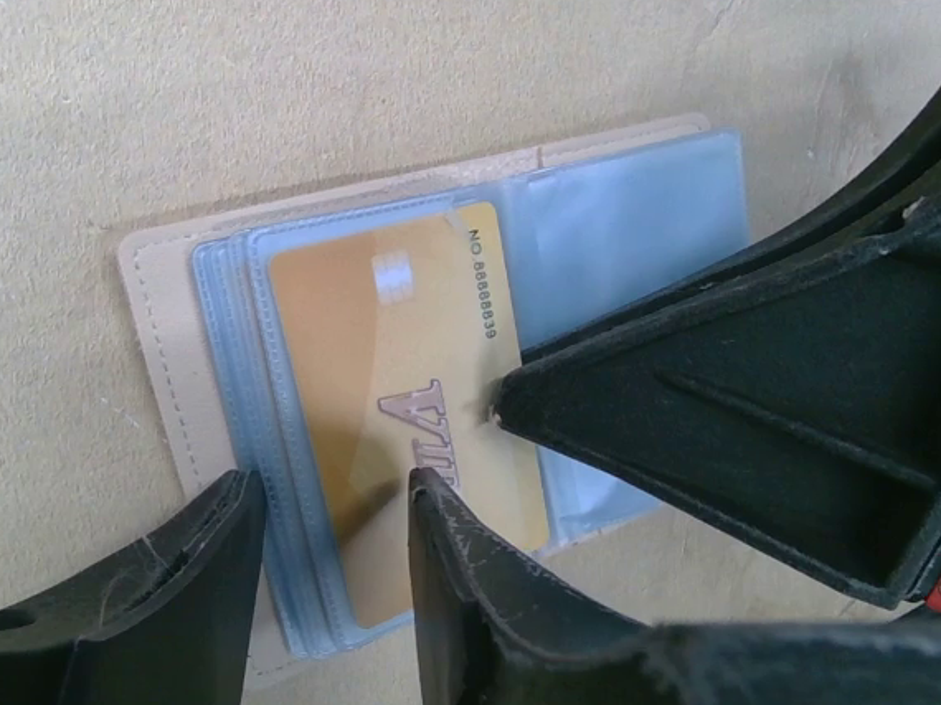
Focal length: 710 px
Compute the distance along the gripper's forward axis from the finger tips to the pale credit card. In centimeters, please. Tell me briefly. 3.2 centimeters ahead.
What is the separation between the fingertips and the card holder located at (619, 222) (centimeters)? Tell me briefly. I'd put it at 9.4 centimeters.
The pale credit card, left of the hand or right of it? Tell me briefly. For the pale credit card, it's right.
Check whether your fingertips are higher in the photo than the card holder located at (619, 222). No.
